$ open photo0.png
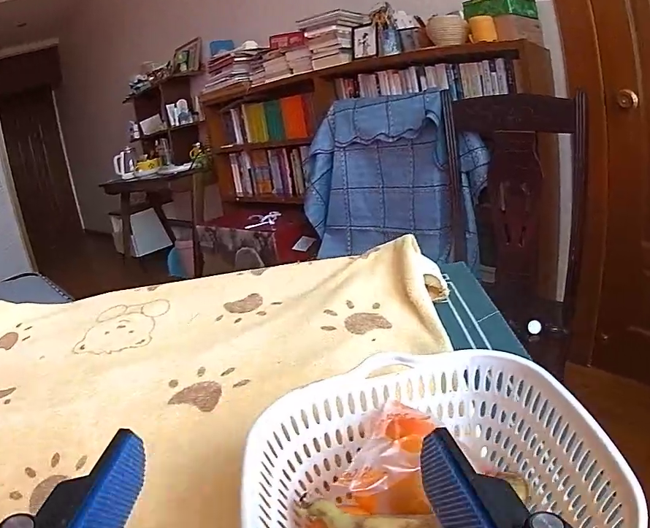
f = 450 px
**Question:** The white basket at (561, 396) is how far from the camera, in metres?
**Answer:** around 0.20 m

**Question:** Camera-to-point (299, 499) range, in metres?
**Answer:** around 0.21 m

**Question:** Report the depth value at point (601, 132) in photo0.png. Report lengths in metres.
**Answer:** around 1.17 m

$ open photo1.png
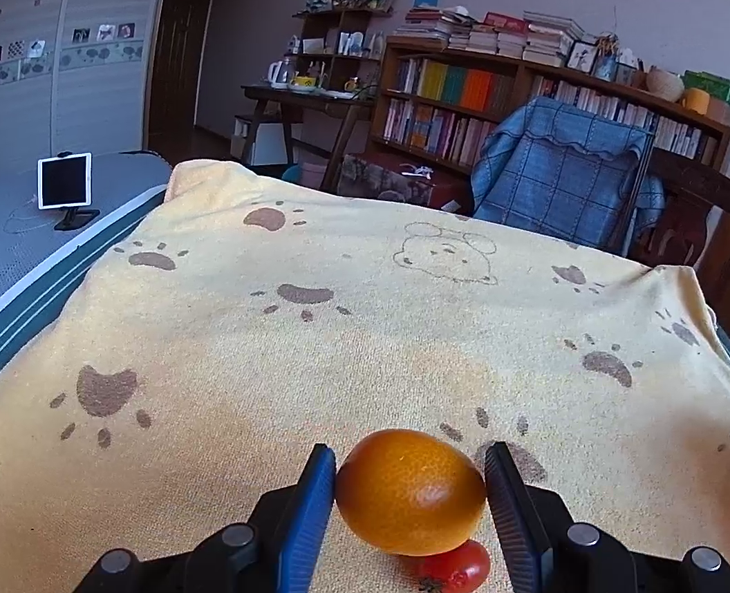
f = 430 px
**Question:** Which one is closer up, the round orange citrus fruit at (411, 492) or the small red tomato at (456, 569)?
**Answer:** the round orange citrus fruit

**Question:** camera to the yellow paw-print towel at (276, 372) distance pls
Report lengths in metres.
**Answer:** around 0.24 m

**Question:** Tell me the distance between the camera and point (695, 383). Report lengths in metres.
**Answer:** around 0.29 m

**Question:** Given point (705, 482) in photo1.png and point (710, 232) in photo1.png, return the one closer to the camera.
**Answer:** point (705, 482) in photo1.png

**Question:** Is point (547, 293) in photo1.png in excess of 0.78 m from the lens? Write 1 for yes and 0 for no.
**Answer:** 0

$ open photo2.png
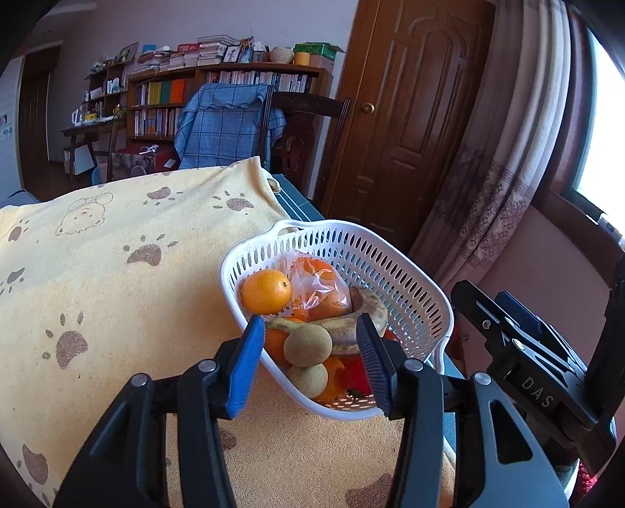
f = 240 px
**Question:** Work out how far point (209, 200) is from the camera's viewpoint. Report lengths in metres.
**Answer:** around 0.34 m

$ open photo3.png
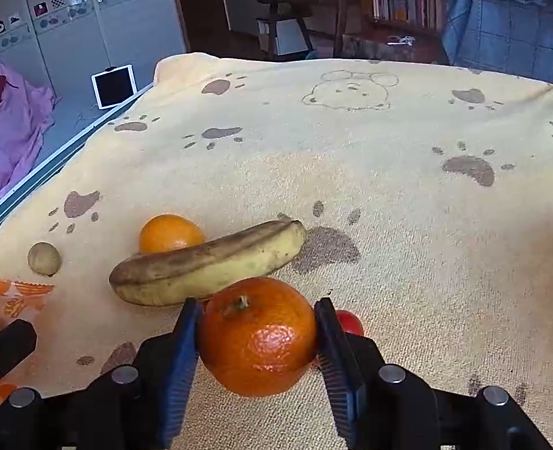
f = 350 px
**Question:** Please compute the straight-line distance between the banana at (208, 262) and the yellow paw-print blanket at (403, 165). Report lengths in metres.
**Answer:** around 0.18 m

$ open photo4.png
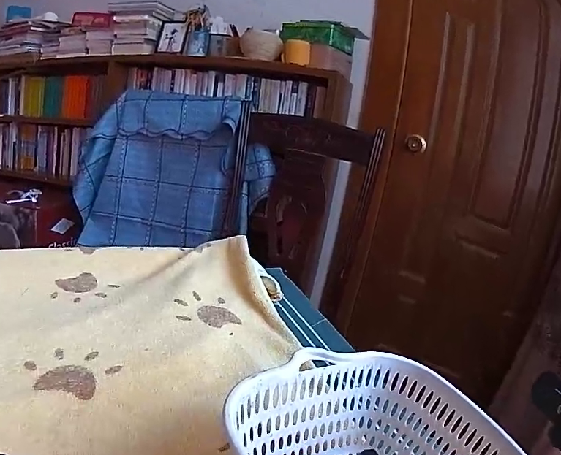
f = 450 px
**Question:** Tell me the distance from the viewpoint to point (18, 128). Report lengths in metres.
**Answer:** around 1.79 m

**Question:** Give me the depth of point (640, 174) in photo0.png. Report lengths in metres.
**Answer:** around 1.12 m

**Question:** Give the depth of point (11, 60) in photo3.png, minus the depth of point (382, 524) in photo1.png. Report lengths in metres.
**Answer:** 2.45 m

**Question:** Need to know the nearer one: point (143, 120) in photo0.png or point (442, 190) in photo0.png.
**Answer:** point (442, 190) in photo0.png

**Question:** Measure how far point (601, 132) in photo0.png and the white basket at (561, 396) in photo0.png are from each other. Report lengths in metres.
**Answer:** around 1.32 m

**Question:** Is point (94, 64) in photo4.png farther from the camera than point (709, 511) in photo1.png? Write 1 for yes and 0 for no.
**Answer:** 1

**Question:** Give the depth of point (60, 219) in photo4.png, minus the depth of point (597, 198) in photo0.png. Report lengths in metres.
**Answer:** 0.22 m

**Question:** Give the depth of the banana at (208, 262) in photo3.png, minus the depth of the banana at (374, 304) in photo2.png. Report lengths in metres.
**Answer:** -0.03 m

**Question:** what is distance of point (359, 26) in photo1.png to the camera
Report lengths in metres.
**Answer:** around 2.26 m

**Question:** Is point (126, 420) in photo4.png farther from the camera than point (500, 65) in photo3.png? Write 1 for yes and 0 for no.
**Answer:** 0

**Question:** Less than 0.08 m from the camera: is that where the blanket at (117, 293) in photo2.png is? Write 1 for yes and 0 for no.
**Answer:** 0

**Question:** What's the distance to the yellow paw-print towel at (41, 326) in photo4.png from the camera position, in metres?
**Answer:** around 0.33 m

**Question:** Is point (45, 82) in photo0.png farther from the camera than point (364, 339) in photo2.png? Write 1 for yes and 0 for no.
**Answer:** 1

